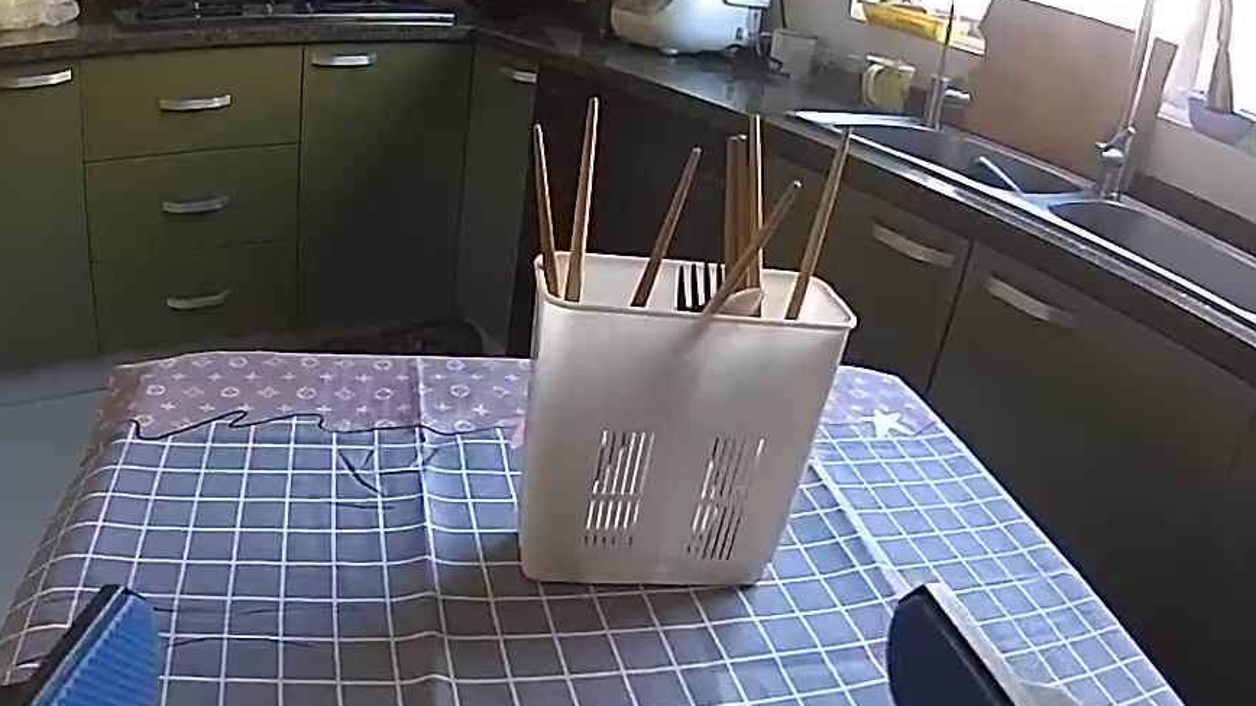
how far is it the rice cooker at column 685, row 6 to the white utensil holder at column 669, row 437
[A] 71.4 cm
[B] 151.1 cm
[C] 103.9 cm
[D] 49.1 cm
B
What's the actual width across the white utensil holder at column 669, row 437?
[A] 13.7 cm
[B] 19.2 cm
A
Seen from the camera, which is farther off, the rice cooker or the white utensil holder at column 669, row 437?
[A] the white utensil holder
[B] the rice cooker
B
